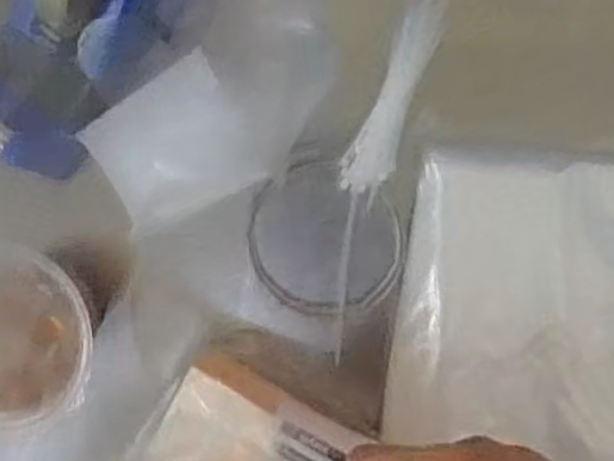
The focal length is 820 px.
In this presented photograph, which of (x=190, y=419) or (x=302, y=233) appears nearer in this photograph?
(x=190, y=419)

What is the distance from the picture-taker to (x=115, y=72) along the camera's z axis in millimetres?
396

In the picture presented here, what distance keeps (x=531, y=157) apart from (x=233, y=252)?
6.18 inches

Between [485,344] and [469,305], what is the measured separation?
0.021 m

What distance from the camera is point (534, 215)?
42.9 centimetres

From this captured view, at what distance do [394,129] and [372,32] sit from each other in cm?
5.2

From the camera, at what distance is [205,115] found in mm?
430

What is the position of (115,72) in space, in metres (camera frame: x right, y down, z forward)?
(-0.095, -0.078, 0.396)

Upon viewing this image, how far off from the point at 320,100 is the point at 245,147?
46 millimetres

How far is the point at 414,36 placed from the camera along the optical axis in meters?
0.434

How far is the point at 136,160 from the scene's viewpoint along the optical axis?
434mm

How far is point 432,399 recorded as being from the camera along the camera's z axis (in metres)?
0.441

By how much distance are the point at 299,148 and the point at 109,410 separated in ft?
0.588

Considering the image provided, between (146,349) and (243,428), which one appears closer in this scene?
(243,428)

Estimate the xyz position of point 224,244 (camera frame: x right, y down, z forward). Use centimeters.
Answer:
(-4.7, 0.7, 45.6)

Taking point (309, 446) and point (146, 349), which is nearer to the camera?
point (309, 446)

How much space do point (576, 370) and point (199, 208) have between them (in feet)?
0.657

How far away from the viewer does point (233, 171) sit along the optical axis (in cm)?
44.4

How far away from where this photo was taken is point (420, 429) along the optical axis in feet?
1.454

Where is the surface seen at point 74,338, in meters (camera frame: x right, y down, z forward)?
(-0.103, 0.048, 0.355)

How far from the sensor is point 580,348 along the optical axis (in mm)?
436
